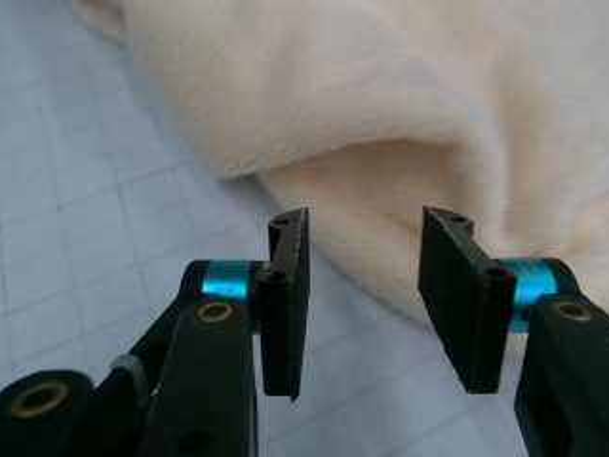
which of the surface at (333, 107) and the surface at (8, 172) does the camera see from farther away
surface at (8, 172)
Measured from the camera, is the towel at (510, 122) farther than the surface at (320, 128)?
Yes.
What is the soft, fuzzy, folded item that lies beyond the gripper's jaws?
It is a piece of plush cloth, resembling a towel or blanket.
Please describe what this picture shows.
The picture shows the two black jaws of an open gripper in front of a soft, cream-coloured fabric lying in folds on a pale surface marked with grid lines.
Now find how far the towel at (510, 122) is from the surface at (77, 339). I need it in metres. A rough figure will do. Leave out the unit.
0.20
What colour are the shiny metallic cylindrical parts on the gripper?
The shiny metallic cylindrical parts are bright blue.
